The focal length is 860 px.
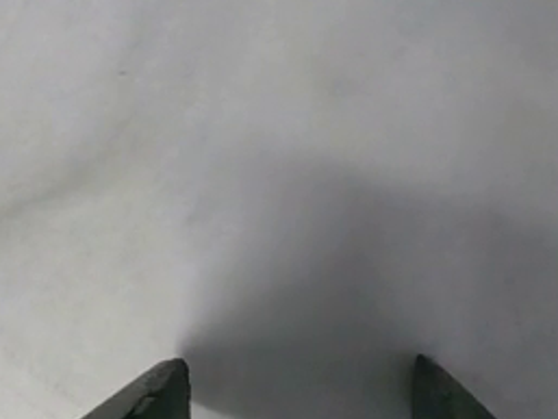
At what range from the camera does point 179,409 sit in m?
0.137

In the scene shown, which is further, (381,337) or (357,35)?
(381,337)

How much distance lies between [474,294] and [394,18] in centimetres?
4.6

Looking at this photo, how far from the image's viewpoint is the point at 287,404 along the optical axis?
0.155m

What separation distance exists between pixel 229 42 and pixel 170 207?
0.099ft

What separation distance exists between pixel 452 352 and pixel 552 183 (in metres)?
0.035

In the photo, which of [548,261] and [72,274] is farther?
[72,274]

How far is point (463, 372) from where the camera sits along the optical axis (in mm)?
144

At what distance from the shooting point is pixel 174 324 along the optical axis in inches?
6.02

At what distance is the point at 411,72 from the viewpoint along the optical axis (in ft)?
0.407

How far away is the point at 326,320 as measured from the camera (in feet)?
0.475

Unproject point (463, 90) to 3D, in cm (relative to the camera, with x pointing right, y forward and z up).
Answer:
(2.7, 12.3, 1.7)

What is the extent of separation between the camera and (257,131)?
0.132m

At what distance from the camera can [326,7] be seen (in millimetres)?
123

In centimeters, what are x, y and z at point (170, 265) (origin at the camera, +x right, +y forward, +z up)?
(-1.8, 14.8, -1.0)

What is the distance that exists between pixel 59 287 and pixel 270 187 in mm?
46

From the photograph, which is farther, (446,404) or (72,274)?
(72,274)

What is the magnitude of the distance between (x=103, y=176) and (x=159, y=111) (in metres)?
0.016

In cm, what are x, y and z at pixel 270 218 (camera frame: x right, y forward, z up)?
(-0.1, 13.8, -0.2)

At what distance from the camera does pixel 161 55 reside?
130mm
